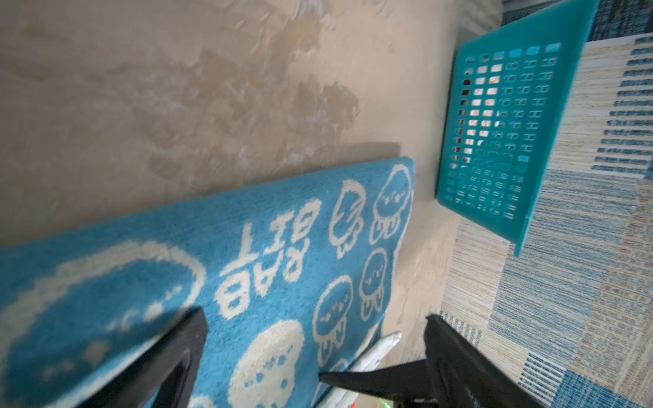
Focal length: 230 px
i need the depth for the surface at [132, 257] ~0.073 m
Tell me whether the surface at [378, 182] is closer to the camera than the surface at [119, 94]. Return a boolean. False
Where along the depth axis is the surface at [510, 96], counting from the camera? ~0.236 m
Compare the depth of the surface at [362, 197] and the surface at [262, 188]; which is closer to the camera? The surface at [262, 188]
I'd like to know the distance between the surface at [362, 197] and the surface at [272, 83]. ~0.095 m
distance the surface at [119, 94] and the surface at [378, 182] ~0.156 m
